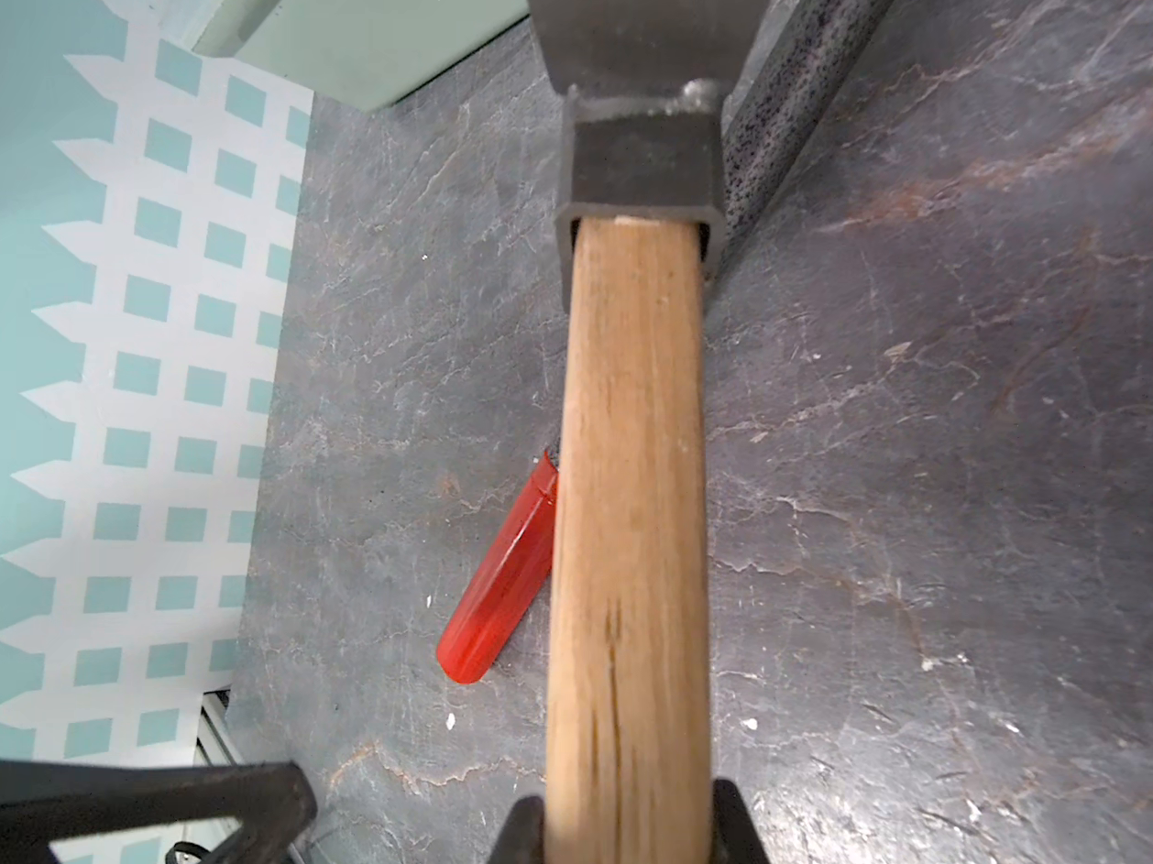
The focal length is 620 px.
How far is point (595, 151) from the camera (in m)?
0.109
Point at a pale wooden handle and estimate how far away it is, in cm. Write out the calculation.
Position in the image: (629, 699)
Edge pixels: (551, 639), (707, 639)
Apparent size = 707 - 551 = 156 px
Real size ≈ 2.2 cm
Distance from the camera = focal length · real size / apparent size = 620 · 2.2 / 156 = 8.7 cm
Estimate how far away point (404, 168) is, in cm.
39.1
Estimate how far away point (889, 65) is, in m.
0.180
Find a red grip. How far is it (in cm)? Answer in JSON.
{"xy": [513, 573], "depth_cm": 24.6}
